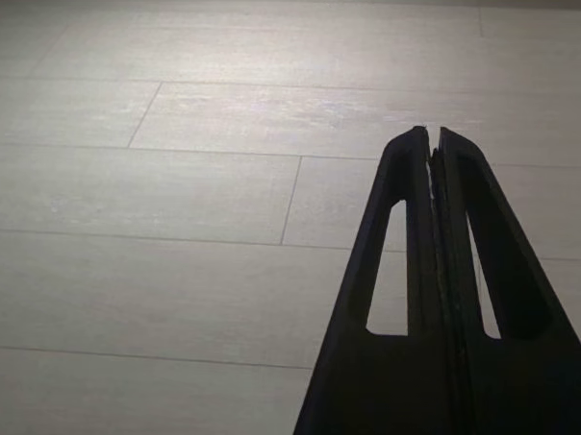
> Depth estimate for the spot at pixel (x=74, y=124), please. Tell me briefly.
The camera is separated from the spot at pixel (x=74, y=124) by 1.2 m.
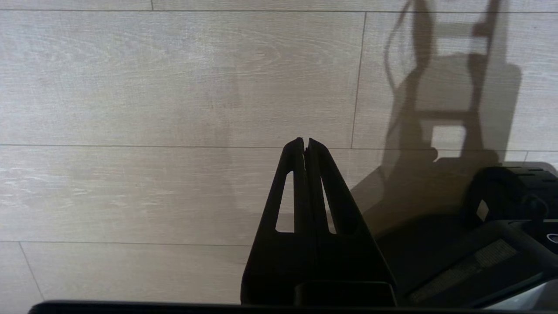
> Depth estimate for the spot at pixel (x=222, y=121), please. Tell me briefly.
The camera is separated from the spot at pixel (x=222, y=121) by 0.4 m.
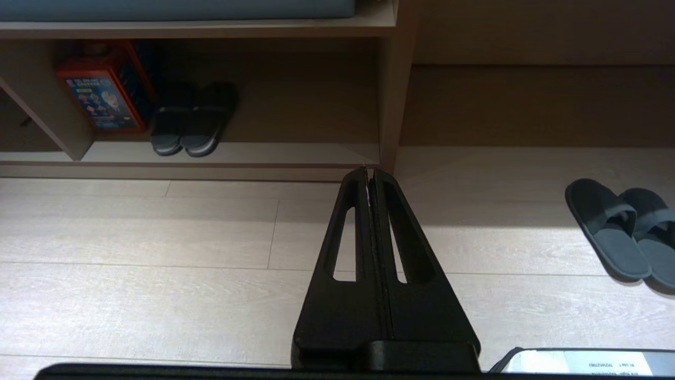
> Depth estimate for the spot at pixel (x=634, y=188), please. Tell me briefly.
The camera is separated from the spot at pixel (x=634, y=188) by 0.9 m.
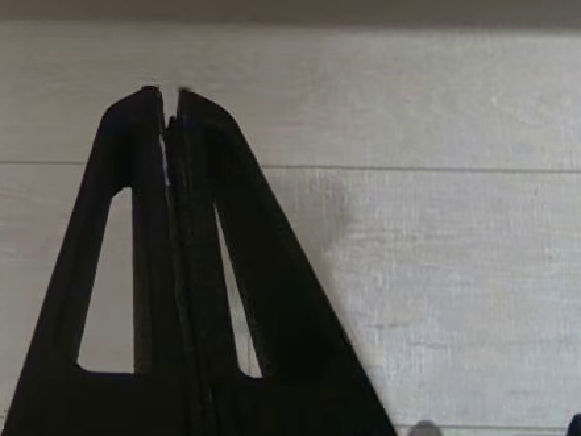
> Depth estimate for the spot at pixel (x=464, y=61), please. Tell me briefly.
The camera is separated from the spot at pixel (x=464, y=61) by 0.7 m.
